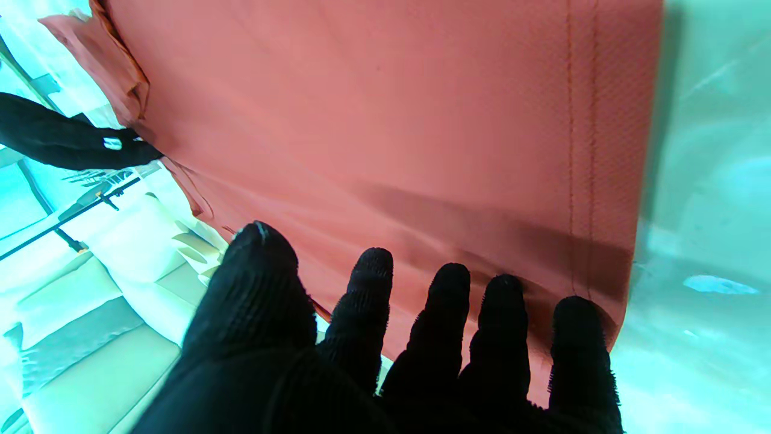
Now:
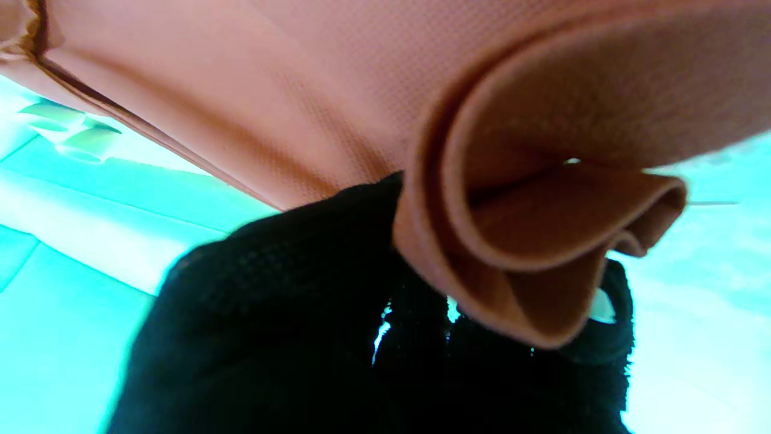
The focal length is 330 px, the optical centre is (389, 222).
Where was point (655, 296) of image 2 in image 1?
out of view
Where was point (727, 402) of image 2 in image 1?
out of view
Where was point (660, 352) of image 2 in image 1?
out of view
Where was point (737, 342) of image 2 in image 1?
out of view
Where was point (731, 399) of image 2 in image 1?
out of view
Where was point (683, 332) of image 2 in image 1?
out of view
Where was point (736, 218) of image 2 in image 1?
out of view
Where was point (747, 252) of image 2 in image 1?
out of view
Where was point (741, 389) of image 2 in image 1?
out of view
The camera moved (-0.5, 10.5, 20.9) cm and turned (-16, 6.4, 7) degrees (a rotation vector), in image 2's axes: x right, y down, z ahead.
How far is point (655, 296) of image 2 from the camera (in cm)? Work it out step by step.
Same point in image 1: out of view, so can't triangulate
Estimated depth ≈ 19.4 cm
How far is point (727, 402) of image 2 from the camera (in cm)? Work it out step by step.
Same point in image 1: out of view, so can't triangulate
Estimated depth ≈ 21.2 cm
